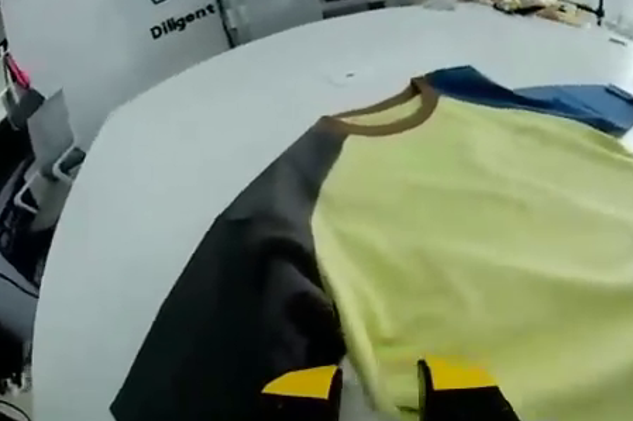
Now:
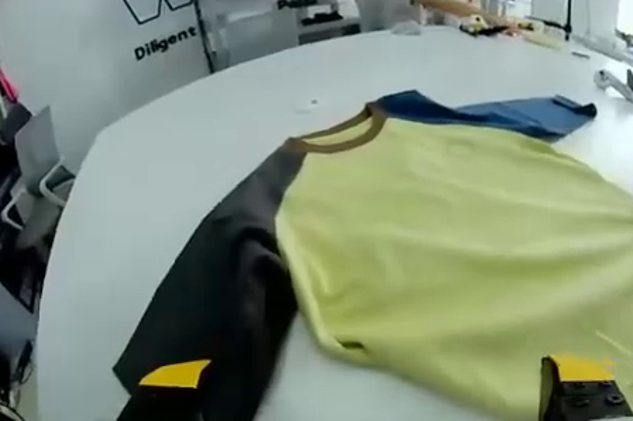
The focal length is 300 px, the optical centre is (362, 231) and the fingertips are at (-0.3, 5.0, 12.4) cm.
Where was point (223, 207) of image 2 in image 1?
[244, 200]
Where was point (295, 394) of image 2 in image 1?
out of view
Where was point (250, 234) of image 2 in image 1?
[279, 240]
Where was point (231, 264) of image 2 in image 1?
[256, 281]
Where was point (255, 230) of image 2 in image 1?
[286, 234]
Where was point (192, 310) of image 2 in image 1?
[205, 339]
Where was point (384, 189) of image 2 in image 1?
[447, 186]
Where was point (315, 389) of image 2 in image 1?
out of view
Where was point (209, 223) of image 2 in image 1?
[226, 222]
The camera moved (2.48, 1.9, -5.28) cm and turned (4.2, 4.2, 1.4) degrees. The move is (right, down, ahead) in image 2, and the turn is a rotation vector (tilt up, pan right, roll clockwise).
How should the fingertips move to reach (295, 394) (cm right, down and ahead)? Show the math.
In image 1: out of view, so can't triangulate
Depth by eye ≈ 14.9 cm
Right of the camera ≈ -3.8 cm
Down from the camera ≈ 9.3 cm
Offset = (right, down, depth) − fingertips = (-3.8, 9.3, 14.9) − (-0.3, 5.0, 12.4) = (-3.5, 4.3, 2.5) cm
Between the fingers? no
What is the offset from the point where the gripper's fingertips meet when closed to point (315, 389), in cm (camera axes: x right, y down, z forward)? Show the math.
In image 1: out of view, so can't triangulate
Depth by eye ≈ 15.1 cm
Right of the camera ≈ -2.7 cm
Down from the camera ≈ 8.9 cm
Offset = (right, down, depth) − fingertips = (-2.7, 8.9, 15.1) − (-0.3, 5.0, 12.4) = (-2.4, 3.9, 2.7) cm
Between the fingers? no
